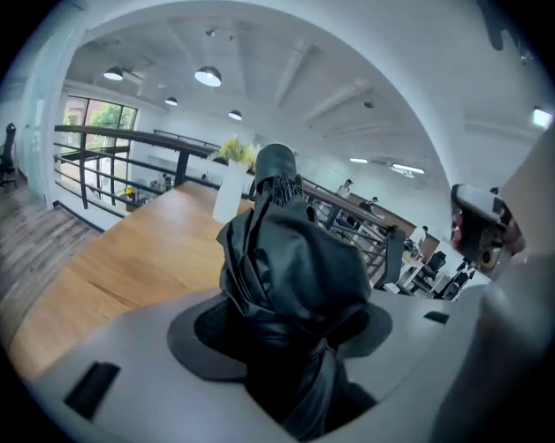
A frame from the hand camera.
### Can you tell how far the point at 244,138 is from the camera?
around 229.1 inches

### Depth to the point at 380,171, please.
around 223.1 inches

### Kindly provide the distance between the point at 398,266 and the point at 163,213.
around 86.4 inches

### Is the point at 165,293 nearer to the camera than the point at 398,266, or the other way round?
the point at 165,293

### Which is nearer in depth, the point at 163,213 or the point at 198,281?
the point at 198,281

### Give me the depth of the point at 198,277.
around 11.5 inches

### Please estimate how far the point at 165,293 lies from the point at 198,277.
around 3.4 inches

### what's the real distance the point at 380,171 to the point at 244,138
around 280.9 inches

